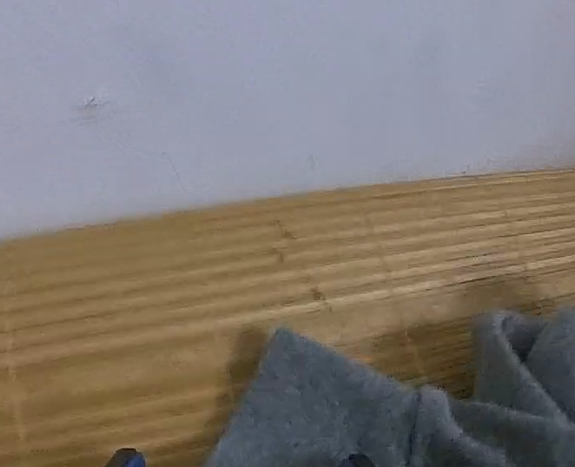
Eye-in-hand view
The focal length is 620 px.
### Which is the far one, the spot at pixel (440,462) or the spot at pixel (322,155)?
spot at pixel (322,155)

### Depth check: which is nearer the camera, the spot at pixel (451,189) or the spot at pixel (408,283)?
spot at pixel (408,283)

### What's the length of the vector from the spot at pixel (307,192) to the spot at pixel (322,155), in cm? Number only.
1.7

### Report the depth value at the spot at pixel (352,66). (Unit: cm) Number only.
19.8

